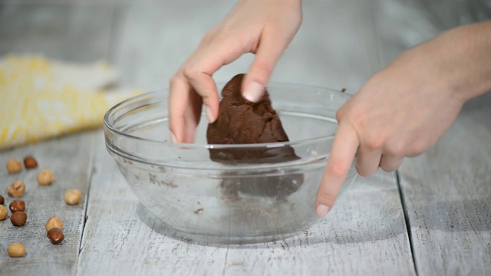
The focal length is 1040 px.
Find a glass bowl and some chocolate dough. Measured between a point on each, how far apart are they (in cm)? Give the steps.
Glass bowl: at (226, 185), depth ≈ 82.6 cm
Chocolate dough: at (251, 132), depth ≈ 84.0 cm
Gap in the image plane ≈ 4.6 cm
Depth gap = 84.0 - 82.6 = 1.4 cm
Distance = sqrt(gap in the image plane^2 + depth gap^2) = sqrt(4.6^2 + 1.4^2) = 4.8 cm
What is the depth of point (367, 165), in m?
0.824
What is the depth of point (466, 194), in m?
0.959
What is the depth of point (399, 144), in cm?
80.8
